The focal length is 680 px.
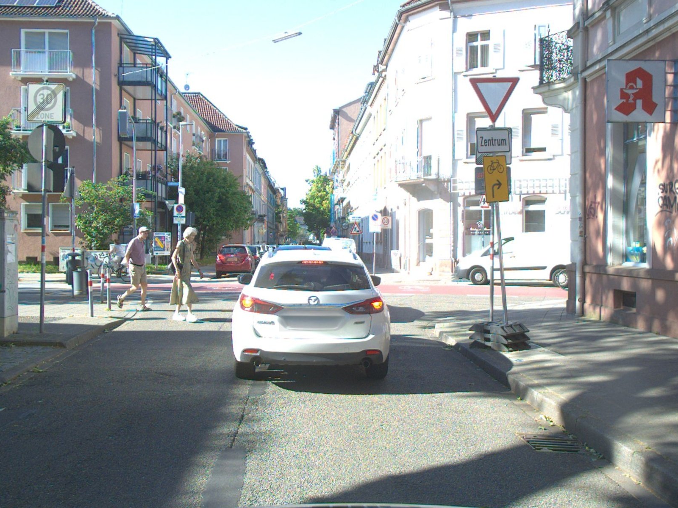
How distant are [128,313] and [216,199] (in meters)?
29.6

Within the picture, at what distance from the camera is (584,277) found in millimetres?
12540

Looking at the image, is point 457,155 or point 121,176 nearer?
point 457,155

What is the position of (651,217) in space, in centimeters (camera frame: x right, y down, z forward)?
(468, -52, 1029)

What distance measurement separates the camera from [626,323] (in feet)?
36.1

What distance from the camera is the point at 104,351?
1002 cm

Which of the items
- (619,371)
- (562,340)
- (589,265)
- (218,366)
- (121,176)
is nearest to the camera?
(619,371)

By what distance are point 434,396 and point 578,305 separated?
6.58m

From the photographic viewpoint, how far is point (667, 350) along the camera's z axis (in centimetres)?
843

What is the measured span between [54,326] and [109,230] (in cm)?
2101

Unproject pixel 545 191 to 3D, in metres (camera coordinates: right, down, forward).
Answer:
(8.98, -2.60, 29.89)

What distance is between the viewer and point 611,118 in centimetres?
948

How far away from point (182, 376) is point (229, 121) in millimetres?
66112

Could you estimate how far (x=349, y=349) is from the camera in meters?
7.16

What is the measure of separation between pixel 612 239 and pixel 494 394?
217 inches

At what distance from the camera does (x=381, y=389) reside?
7427 mm

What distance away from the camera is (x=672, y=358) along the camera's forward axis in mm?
7982

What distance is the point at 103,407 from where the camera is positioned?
6604 mm

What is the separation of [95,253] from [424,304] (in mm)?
19238

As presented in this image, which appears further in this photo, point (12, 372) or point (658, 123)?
point (658, 123)

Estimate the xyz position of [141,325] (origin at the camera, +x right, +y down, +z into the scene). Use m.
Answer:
(-3.69, 1.27, 12.74)

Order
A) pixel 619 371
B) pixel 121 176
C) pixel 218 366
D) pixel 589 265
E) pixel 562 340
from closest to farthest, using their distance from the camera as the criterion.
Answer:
pixel 619 371, pixel 218 366, pixel 562 340, pixel 589 265, pixel 121 176
